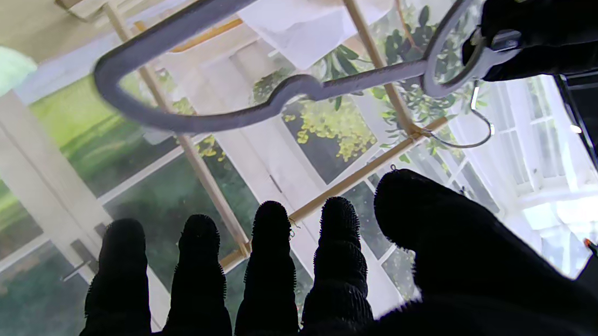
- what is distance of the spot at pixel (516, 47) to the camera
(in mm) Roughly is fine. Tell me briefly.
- Maybe 201 mm.
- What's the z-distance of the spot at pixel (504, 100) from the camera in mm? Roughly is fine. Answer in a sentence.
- The camera is 815 mm from the spot at pixel (504, 100).
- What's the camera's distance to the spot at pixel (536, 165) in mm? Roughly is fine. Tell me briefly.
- Roughly 900 mm from the viewpoint.
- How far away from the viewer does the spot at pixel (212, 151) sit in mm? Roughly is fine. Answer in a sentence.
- It's 500 mm away.
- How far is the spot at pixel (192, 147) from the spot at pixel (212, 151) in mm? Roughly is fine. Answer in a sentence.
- It comes to 122 mm.
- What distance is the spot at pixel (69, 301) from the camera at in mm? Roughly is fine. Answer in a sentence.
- The spot at pixel (69, 301) sits about 425 mm away.
